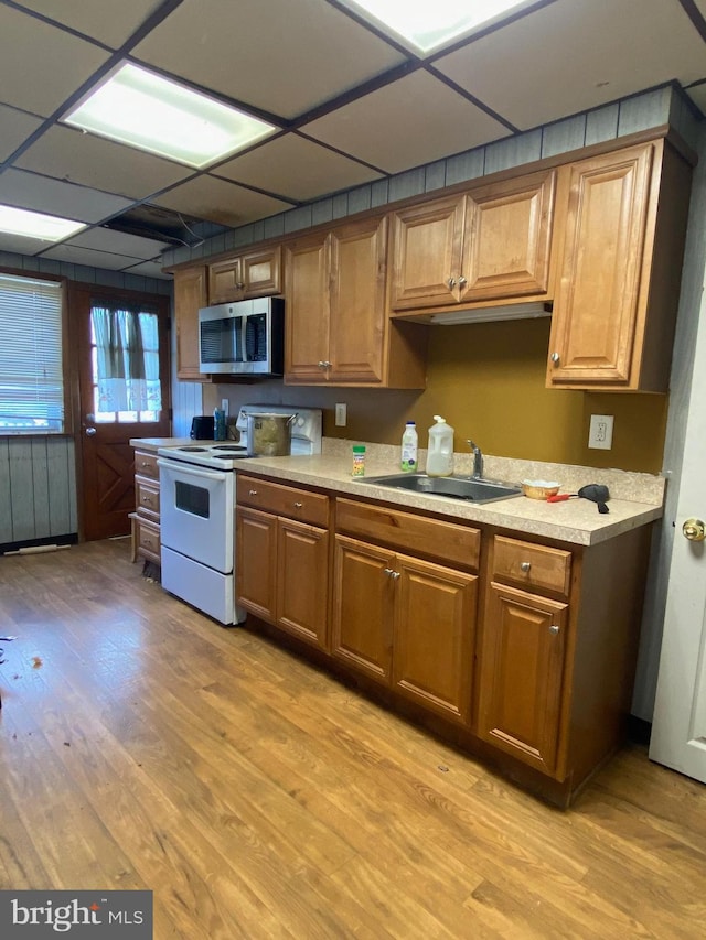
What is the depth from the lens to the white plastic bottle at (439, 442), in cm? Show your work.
Edges: (441, 416), (438, 477)
True size parallel to the image plane ≈ 28.0 cm
Size in the image = √((441 - 438)² + (477 - 416)²) = 61 px
Focal length ≈ 550 px
Distance = focal length × true size / size in the image = 550 × 28.0 / 61 = 252.5 cm
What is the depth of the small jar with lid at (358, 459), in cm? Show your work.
Edges: (359, 444), (358, 477)
True size parallel to the image plane ≈ 14.3 cm
Size in the image = √((359 - 358)² + (477 - 444)²) = 33 px
Distance = focal length × true size / size in the image = 550 × 14.3 / 33 = 238.3 cm
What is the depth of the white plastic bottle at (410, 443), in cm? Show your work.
Edges: (410, 421), (409, 472)
True size parallel to the image plane ≈ 24.8 cm
Size in the image = √((410 - 409)² + (472 - 421)²) = 51 px
Distance = focal length × true size / size in the image = 550 × 24.8 / 51 = 267.5 cm
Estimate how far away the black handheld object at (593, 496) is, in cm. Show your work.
Edges: (577, 497), (610, 497)
True size parallel to the image plane ≈ 11.8 cm
Size in the image = 610 - 577 = 33 px
Distance = focal length × true size / size in the image = 550 × 11.8 / 33 = 196.7 cm
